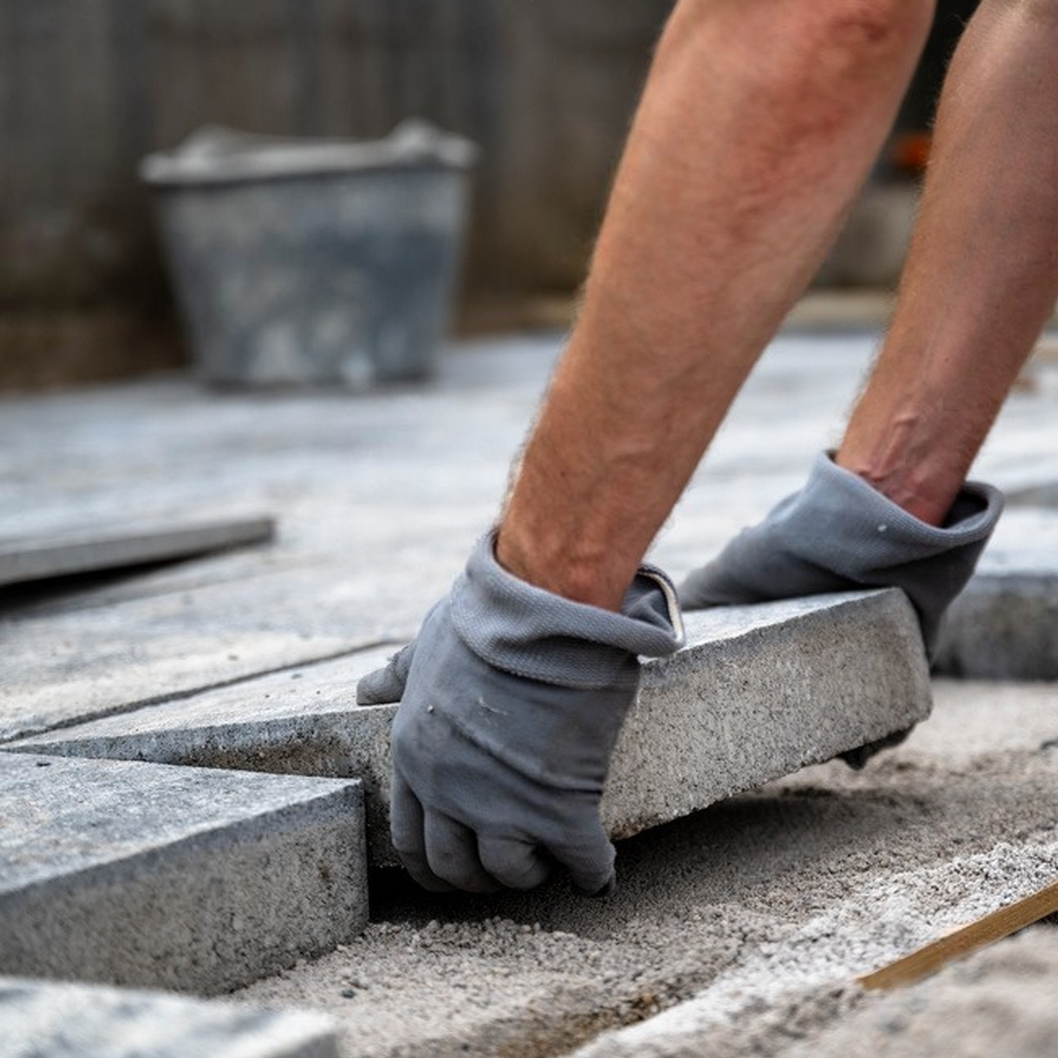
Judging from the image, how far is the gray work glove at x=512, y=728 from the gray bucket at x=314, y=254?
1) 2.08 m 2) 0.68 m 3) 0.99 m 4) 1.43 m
1

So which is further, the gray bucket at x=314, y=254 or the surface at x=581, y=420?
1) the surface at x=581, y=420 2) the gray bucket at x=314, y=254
2

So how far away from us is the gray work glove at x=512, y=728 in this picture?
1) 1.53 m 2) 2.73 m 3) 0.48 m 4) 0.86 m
1

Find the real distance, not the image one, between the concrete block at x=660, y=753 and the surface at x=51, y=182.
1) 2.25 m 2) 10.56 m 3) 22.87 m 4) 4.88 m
1

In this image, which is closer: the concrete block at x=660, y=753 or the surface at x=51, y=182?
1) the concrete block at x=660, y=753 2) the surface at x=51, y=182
1

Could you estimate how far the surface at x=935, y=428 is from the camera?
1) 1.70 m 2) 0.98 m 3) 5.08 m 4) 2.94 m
1

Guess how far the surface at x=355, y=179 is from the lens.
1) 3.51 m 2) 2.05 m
1

